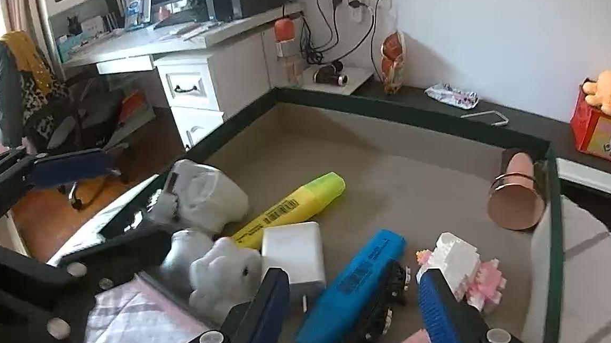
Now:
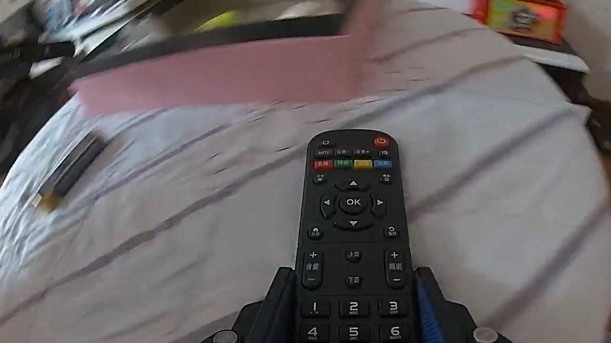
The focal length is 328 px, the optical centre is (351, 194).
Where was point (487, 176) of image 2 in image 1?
out of view
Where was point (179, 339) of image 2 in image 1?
out of view
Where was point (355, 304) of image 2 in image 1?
out of view
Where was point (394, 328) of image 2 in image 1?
out of view
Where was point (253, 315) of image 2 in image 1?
on the gripper
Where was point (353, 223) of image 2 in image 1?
out of view
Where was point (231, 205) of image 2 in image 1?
out of view
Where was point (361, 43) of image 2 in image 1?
out of view
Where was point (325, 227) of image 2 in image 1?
out of view
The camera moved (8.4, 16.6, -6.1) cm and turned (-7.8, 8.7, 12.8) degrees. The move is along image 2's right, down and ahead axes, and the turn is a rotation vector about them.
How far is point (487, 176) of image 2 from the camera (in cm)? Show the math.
Match in image 1: out of view, so can't triangulate
Depth by eye: about 14.8 cm
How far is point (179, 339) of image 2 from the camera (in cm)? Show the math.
Match in image 1: out of view, so can't triangulate
Depth by eye: about 10.9 cm
